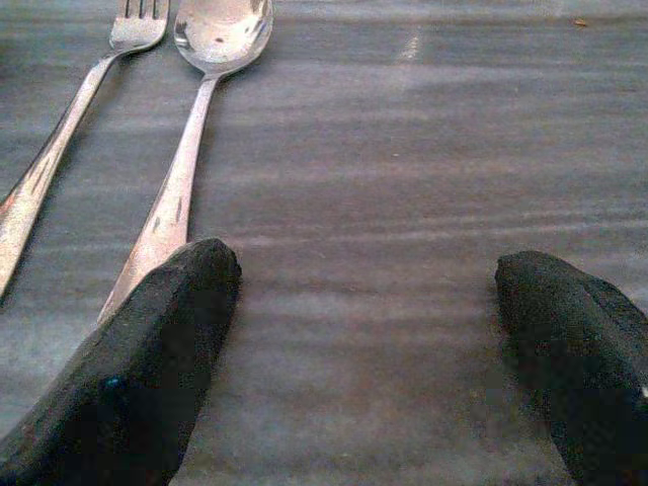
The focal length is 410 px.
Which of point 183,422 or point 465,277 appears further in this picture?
point 465,277

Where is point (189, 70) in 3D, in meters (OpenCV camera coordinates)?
(-0.048, -0.059, 0.145)

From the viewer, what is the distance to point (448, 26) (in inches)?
6.81

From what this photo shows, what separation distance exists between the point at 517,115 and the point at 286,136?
0.079m

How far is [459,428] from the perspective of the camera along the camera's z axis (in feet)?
0.271

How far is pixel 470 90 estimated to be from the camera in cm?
14.6

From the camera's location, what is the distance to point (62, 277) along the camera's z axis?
95 mm

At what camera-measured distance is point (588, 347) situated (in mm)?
64

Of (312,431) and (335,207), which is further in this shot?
(335,207)

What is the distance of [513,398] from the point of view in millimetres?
85

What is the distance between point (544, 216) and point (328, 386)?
0.075 m

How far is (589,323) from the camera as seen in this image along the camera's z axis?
6.7 centimetres

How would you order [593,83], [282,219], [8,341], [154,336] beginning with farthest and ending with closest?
[593,83] → [282,219] → [8,341] → [154,336]

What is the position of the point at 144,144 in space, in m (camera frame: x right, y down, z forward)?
(-0.054, -0.028, 0.123)

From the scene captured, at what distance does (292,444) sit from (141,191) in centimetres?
7.7

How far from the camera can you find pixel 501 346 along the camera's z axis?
9.0 centimetres

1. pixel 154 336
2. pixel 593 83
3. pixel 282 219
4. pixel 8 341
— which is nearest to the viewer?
pixel 154 336

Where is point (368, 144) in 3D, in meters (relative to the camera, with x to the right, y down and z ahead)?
(0.014, -0.029, 0.127)

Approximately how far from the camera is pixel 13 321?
0.087 m

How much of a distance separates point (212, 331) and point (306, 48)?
0.118 metres

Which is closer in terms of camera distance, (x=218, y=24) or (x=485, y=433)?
(x=485, y=433)

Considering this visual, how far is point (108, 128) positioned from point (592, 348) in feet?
0.446

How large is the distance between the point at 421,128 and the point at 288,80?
0.050 m
